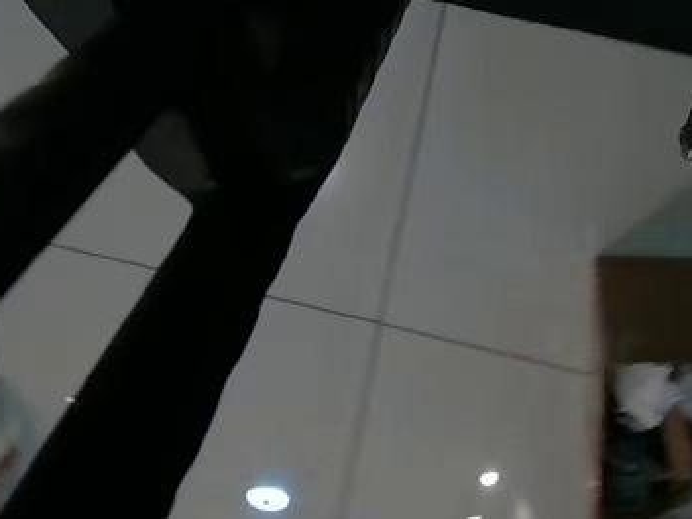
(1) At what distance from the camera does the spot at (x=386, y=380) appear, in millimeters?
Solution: The depth is 1013 millimeters.
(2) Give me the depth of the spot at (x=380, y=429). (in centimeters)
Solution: About 106.7 centimeters.
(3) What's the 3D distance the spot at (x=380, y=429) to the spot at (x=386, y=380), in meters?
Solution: Approximately 0.092 meters.
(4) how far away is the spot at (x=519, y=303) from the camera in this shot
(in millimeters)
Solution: I'd estimate 902 millimeters.
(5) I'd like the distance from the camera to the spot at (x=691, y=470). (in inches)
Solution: Around 32.1 inches.
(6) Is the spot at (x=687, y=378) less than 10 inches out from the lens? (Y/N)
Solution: N
